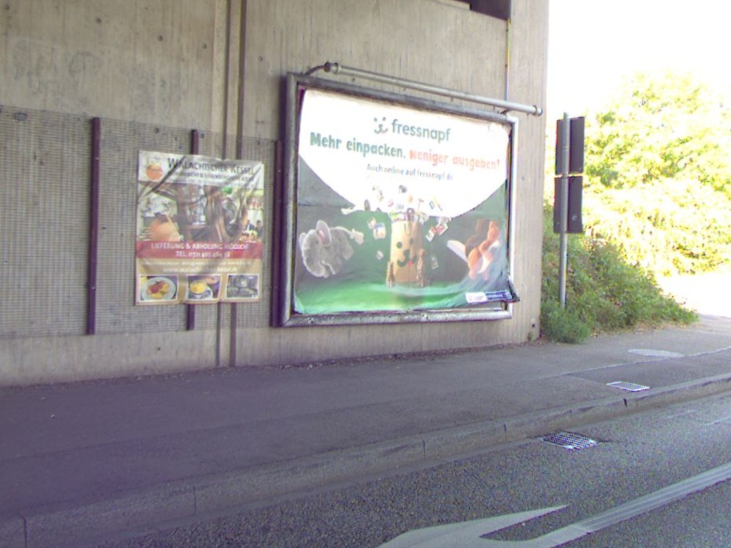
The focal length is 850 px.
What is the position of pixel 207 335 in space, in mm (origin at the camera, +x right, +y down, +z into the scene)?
(-1658, 617, 8953)

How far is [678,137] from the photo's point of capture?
2246 inches

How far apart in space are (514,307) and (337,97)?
160 inches

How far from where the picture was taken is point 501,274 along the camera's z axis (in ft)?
37.9

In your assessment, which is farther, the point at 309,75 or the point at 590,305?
the point at 590,305

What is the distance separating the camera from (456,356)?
1035cm

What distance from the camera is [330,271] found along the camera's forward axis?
32.1 feet

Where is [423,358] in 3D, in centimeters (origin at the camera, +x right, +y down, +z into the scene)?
(69, 96, 1014)

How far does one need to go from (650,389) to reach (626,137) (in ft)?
182

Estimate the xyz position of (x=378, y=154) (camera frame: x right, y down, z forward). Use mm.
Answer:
(167, -1408, 10250)

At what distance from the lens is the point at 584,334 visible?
12543 millimetres

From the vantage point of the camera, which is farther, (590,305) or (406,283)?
(590,305)

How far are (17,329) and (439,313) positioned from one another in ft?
17.1

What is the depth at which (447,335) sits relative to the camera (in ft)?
36.8

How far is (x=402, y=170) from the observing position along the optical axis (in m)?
10.5

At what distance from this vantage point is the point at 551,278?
15024mm

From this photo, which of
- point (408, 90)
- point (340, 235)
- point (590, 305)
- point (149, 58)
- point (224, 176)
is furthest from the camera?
point (590, 305)

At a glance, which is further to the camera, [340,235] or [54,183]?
[340,235]

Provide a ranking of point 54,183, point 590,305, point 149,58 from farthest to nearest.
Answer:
point 590,305 → point 149,58 → point 54,183

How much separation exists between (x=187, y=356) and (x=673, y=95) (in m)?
57.0

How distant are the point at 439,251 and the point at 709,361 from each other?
148 inches

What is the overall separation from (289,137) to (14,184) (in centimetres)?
298

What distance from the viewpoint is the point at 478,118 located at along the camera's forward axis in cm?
1130
